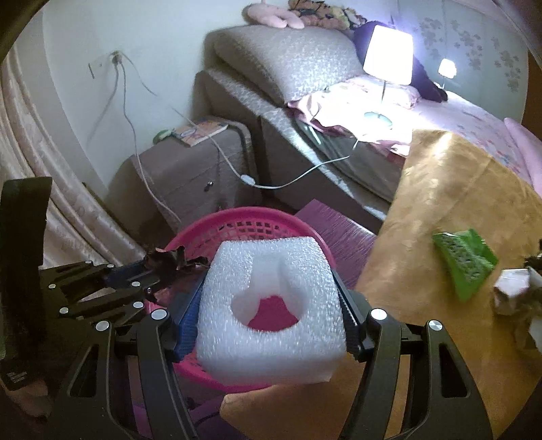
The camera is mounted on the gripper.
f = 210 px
Input: Checking: how far is point (290, 201) from my camera right now? Report lengths in mm.
Output: I'd say 930mm.
Input: From the camera, how far is point (190, 68)? Report lengths in mm.
Output: Depth: 742mm.
Input: For point (171, 142) and point (346, 207), how much farther from the camera is the first? Report lengths in mm.
Output: Point (171, 142) is 119mm farther back.
